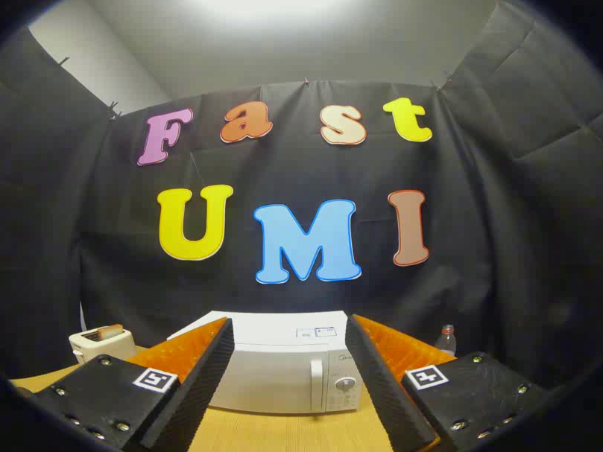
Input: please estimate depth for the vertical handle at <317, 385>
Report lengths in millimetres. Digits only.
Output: 367
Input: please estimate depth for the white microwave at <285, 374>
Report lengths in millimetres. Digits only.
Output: 373
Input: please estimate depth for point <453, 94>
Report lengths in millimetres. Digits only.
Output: 848
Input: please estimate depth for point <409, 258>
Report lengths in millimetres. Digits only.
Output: 766
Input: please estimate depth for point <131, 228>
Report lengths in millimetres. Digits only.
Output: 795
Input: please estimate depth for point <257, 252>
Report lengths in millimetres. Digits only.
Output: 803
